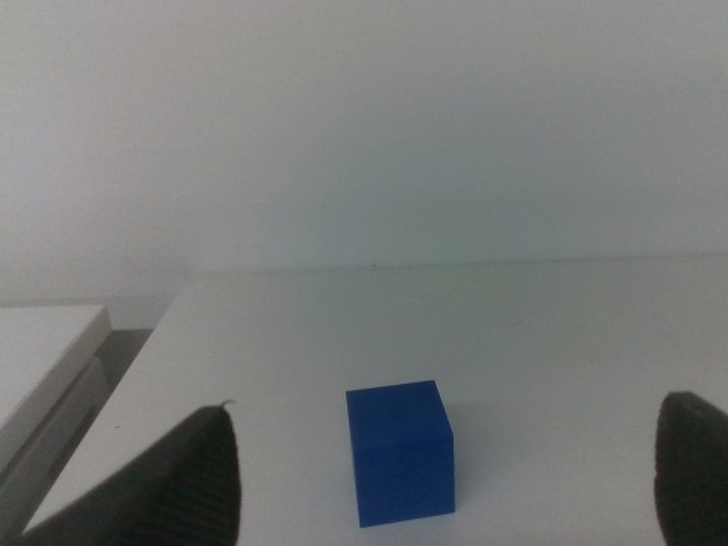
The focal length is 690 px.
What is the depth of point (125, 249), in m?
0.623
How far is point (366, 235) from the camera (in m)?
0.623
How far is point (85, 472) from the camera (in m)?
0.394
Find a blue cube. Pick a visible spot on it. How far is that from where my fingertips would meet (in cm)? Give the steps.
Where the fingertips would meet: pixel (446, 452), depth ≈ 11.9 cm
Blue cube: pixel (402, 452), depth ≈ 32.8 cm
Ahead = object depth − fingertip depth = 32.8 − 11.9 = 20.9 cm
Right of the fingertips ≈ -1.4 cm
Down from the fingertips ≈ 5.4 cm
Distance = √(ahead² + right² + down²) = √(20.9² + (-1.4)² + 5.4²) = 21.6 cm
